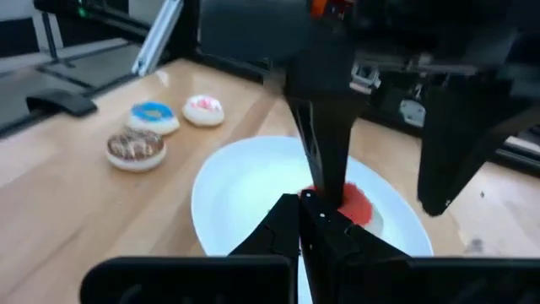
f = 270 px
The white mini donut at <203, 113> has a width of 47 millimetres.
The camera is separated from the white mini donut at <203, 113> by 320 millimetres.
